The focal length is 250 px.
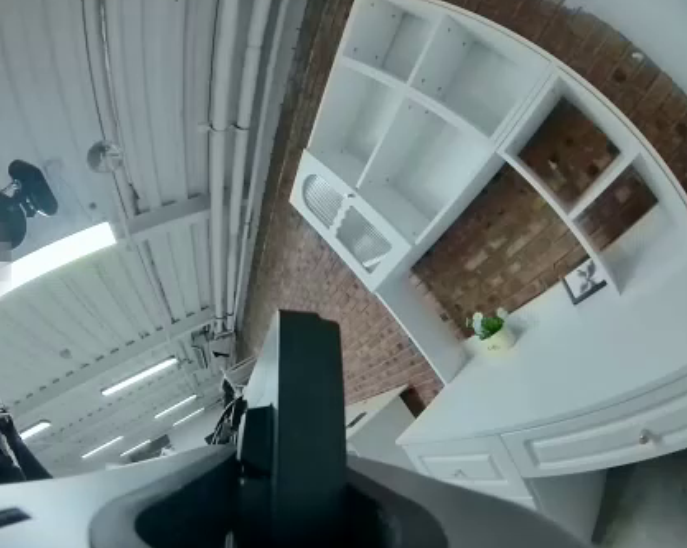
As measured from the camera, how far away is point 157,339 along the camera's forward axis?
2.776 m

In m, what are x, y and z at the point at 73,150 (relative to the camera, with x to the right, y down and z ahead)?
(-1.523, -0.874, 0.917)

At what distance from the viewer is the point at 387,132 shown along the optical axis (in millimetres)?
837

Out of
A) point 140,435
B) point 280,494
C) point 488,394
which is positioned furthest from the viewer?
point 140,435

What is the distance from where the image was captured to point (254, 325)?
132.18 inches

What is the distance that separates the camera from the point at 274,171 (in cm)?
181.2

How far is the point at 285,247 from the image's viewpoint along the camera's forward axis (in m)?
2.100

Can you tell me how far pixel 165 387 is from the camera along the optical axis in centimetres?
370.9

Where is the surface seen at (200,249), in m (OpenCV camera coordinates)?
(-1.481, -0.312, 2.366)

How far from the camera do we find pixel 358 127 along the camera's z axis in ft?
3.655

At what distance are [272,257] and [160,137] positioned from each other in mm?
1372

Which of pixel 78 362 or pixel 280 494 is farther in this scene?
pixel 78 362

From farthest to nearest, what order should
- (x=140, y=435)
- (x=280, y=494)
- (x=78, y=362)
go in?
(x=140, y=435), (x=78, y=362), (x=280, y=494)

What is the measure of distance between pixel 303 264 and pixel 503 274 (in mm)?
1397

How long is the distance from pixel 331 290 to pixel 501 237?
118.1cm

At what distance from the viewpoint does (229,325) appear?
3.510 meters

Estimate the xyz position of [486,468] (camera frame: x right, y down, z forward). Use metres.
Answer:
(0.408, 0.471, 0.517)

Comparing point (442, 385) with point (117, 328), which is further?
point (117, 328)

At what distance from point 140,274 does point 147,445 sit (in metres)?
5.026

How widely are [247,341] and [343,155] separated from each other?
3.508m

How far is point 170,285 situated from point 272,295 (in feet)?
4.007

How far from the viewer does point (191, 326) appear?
3.072 metres

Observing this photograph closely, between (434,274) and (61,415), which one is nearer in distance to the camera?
(434,274)
